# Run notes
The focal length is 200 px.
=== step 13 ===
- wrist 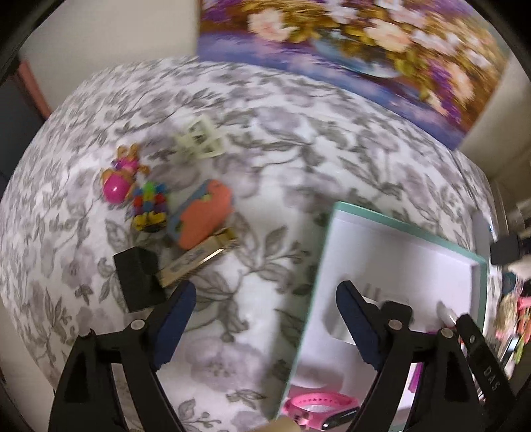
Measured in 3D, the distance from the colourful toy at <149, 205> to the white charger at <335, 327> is 0.204m.
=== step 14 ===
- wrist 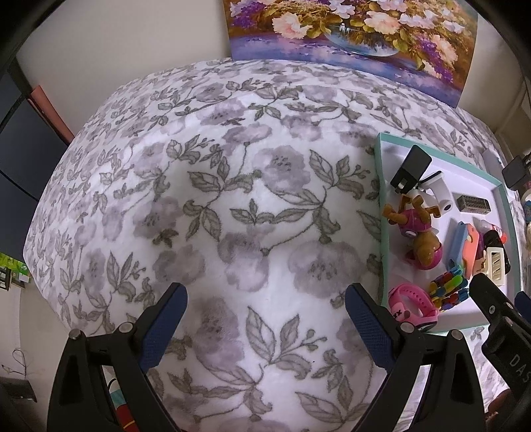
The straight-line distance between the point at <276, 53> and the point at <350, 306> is 0.519m.
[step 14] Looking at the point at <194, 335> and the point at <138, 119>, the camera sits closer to the point at <194, 335>.
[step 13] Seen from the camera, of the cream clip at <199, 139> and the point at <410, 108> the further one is the point at <410, 108>.
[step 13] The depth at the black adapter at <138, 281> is 0.136m.
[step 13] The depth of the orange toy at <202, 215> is 0.177m.
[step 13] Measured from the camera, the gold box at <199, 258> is 0.164m away.
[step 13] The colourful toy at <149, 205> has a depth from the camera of 0.162m.
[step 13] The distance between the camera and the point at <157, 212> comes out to 0.168m.
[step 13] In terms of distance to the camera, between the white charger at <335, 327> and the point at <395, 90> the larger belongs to the point at <395, 90>.
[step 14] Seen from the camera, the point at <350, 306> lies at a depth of 0.104m.
